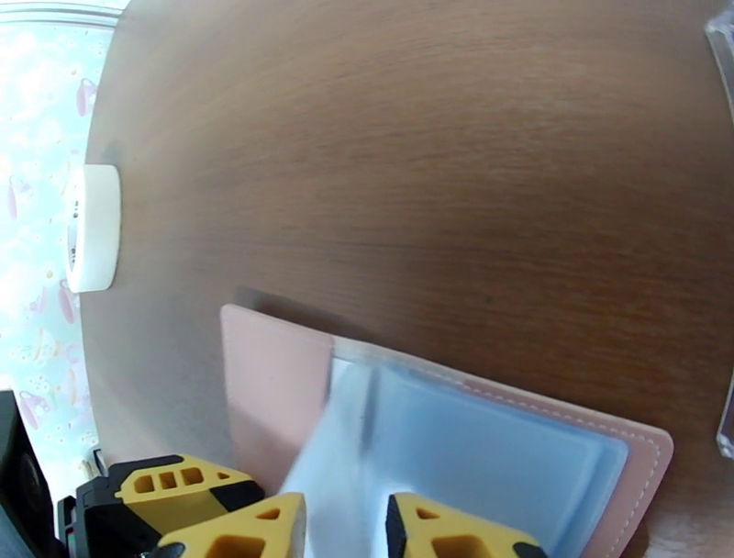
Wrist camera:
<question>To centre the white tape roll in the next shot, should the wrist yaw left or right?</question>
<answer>left</answer>
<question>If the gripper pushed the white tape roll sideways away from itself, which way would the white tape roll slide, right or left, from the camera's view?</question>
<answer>left</answer>
